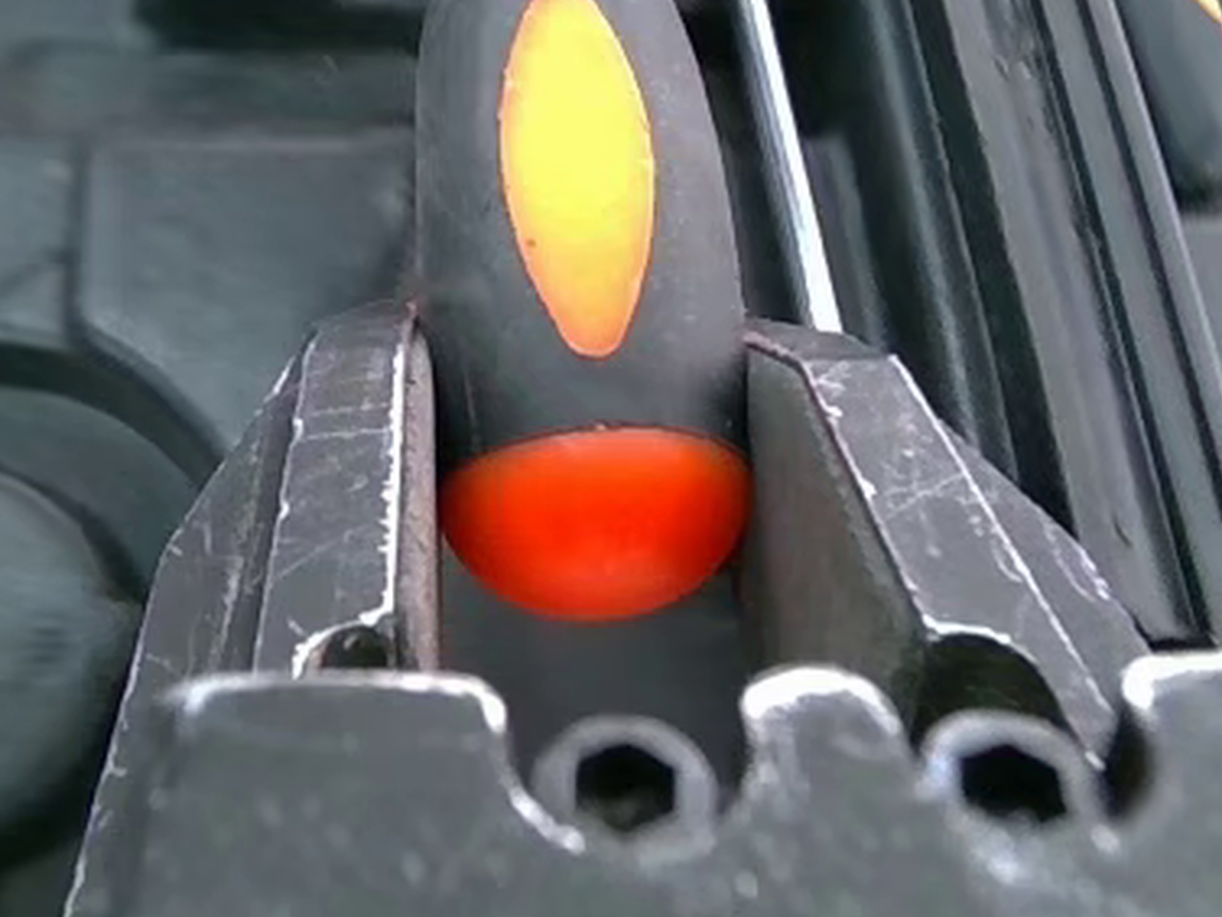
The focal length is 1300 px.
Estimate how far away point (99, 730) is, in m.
0.109
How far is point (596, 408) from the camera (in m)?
0.089
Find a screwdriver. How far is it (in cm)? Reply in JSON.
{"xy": [580, 291], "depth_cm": 9.2}
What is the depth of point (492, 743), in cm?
5.6
